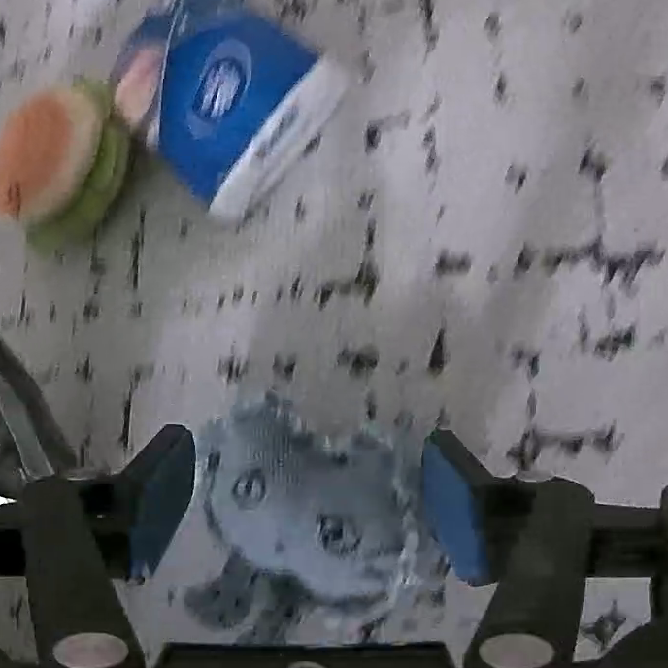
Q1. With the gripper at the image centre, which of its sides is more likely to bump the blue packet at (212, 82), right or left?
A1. left

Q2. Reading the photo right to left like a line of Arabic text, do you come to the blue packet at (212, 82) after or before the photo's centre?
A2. after

